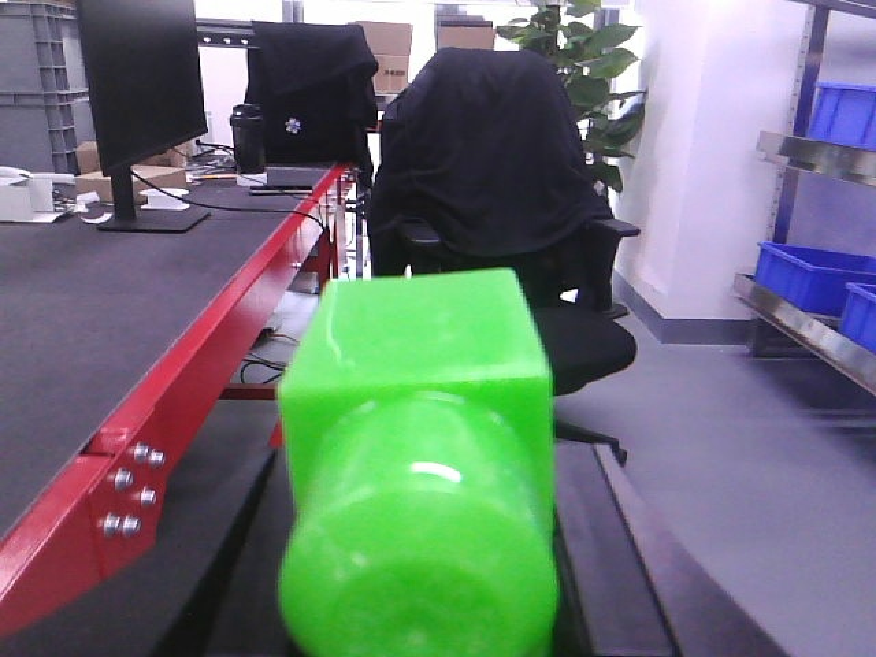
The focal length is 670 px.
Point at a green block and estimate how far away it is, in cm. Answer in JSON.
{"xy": [418, 520], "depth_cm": 7.5}
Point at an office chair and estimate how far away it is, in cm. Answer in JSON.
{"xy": [493, 179], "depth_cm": 182.7}
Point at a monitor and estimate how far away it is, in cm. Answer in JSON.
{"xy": [138, 96], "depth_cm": 122.1}
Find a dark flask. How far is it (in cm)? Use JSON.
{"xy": [248, 137], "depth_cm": 173.3}
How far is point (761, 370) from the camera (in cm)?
245.6
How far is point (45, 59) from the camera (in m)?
1.688
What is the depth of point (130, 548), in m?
0.592
